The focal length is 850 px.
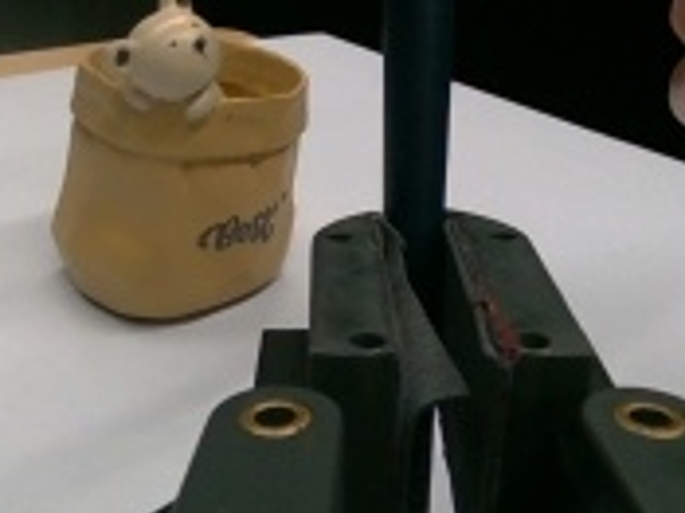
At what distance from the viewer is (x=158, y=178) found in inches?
10.17

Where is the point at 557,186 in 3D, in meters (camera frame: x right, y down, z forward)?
(0.112, -0.037, 0.446)

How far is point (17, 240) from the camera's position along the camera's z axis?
319 mm

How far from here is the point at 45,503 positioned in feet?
0.686

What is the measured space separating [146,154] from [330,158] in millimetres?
189

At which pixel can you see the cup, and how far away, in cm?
[178, 178], 25.9 cm

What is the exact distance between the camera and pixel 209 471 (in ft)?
0.211

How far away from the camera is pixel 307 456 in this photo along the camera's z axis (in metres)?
0.066

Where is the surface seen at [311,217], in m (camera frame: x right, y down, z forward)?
(-0.014, -0.017, 0.371)

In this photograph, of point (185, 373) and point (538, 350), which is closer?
point (538, 350)

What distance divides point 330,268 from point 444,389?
18 mm

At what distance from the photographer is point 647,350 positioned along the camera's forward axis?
316 millimetres

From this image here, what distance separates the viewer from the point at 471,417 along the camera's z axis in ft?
0.276

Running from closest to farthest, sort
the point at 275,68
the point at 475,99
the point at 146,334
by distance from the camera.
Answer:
the point at 146,334, the point at 275,68, the point at 475,99

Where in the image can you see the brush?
(412, 13)

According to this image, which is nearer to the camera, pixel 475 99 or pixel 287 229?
pixel 287 229

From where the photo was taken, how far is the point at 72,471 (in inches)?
8.64

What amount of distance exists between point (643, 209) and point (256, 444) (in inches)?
15.83

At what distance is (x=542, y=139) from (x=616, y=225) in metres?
0.109
